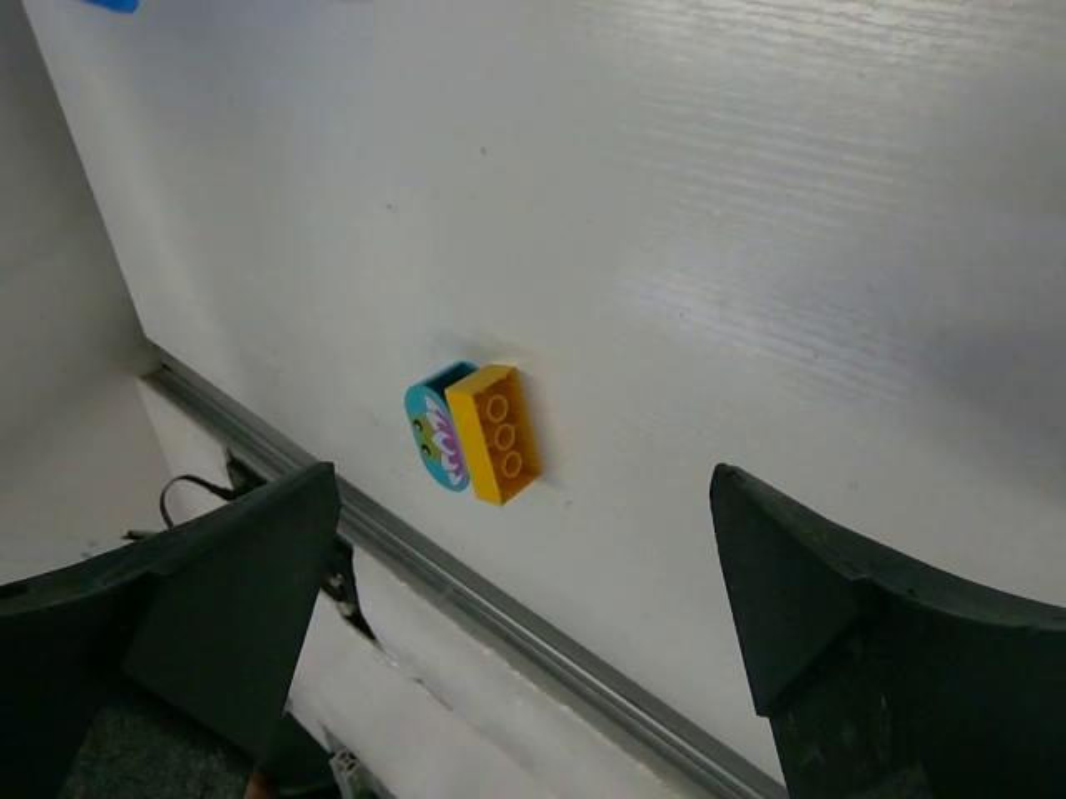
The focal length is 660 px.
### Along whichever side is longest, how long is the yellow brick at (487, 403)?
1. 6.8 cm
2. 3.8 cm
1

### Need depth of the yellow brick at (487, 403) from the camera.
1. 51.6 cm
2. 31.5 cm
2

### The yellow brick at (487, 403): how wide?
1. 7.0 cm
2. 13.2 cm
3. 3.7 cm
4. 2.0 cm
3

